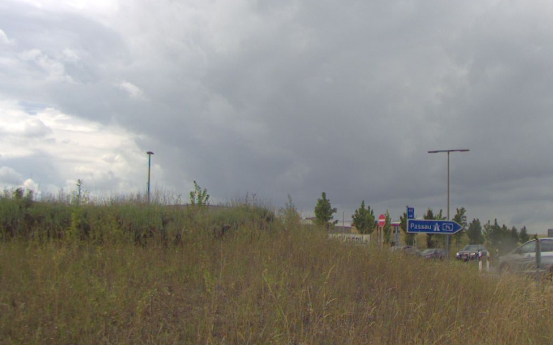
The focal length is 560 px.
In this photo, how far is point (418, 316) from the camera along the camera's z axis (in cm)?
739

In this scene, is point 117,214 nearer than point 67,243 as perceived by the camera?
No

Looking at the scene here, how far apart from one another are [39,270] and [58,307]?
1.34m

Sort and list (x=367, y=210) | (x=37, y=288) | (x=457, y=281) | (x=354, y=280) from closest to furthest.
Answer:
(x=37, y=288), (x=354, y=280), (x=457, y=281), (x=367, y=210)

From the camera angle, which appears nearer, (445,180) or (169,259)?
(169,259)

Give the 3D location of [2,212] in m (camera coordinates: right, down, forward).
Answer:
(-4.29, 0.62, 9.11)

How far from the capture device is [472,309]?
8.24 meters

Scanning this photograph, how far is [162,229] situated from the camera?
9865mm

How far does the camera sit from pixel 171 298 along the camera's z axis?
664cm

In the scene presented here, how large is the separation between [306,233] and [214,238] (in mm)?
1767

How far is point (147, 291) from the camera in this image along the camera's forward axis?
5.75 meters

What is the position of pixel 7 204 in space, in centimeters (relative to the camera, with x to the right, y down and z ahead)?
(-427, 50, 922)

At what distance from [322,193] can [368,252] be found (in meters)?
50.2

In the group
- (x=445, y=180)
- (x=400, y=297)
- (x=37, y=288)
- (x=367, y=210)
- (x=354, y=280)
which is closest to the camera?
(x=37, y=288)

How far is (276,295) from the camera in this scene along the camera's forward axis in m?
6.77

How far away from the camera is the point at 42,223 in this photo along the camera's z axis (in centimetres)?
936

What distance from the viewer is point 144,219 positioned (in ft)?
32.1

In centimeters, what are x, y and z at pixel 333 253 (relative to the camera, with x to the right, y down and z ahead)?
(107, 146, 1031)

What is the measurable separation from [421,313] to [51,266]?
467cm

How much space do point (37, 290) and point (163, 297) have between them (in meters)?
1.37

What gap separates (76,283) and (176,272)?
1343mm

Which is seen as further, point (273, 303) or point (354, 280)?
point (354, 280)

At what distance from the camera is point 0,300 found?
6141 millimetres
